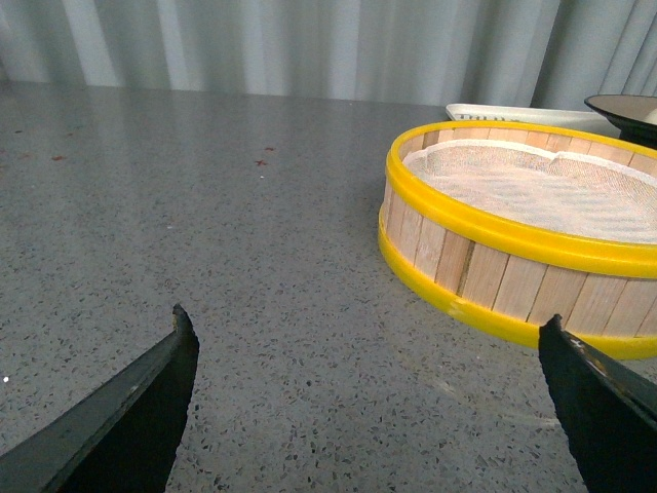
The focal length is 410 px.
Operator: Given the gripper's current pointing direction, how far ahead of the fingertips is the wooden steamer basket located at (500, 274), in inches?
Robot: Close to 3.8 in.
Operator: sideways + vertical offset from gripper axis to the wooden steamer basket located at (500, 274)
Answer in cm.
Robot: Aligning the claw with the wooden steamer basket located at (500, 274) in the end effector's frame takes 7.9 cm to the right and 4.5 cm down.
